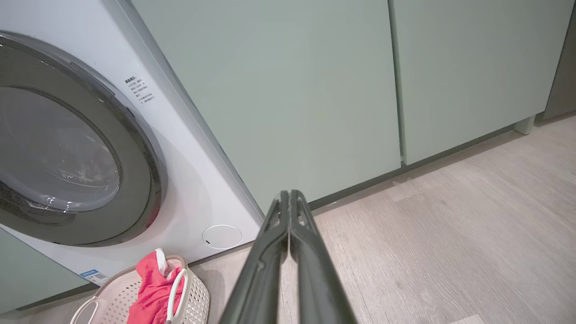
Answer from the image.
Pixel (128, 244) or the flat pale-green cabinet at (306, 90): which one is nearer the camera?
The flat pale-green cabinet at (306, 90), it seems.

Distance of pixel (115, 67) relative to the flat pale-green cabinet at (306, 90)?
It comes to 35.9 centimetres.

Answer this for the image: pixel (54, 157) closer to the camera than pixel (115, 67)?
no

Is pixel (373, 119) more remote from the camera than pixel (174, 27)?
yes

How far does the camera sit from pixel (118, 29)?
Around 34.9 centimetres.

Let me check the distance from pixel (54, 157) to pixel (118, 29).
The distance is about 36.6 centimetres.

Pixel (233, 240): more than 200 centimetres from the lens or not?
no

